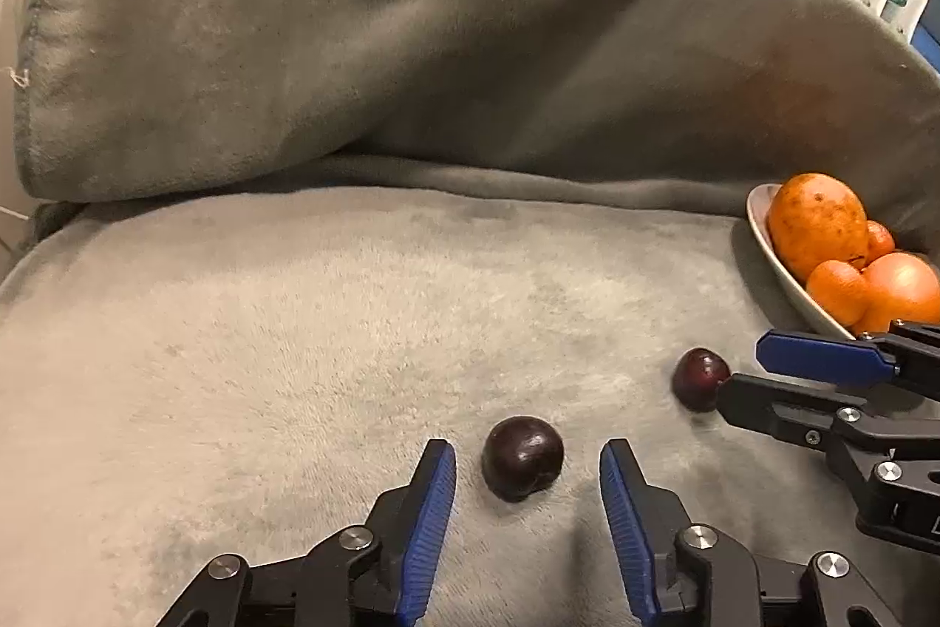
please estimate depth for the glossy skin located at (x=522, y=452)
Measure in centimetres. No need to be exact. It's about 13 centimetres away.
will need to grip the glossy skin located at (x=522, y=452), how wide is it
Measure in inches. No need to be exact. About 1 inch.
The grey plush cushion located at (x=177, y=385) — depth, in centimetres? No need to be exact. I'd estimate 13 centimetres.
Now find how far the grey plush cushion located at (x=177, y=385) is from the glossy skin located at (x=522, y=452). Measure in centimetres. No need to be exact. Approximately 12 centimetres.
